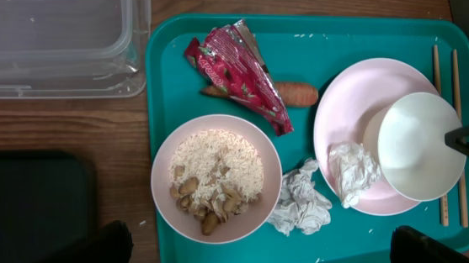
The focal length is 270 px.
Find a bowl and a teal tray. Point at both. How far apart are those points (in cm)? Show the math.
Bowl: pixel (242, 223), depth ~ 27.1 cm
Teal tray: pixel (271, 260), depth ~ 30.9 cm
Offset across the image ~ 6.2 cm
Depth offset = 30.9 - 27.1 = 3.8 cm
Straight-line distance = sqrt(offset across the image**2 + depth offset**2) = sqrt(6.2**2 + 3.8**2) = 7.3 cm
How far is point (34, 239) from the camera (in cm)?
25.7
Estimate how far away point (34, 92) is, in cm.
25.9
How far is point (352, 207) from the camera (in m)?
0.309
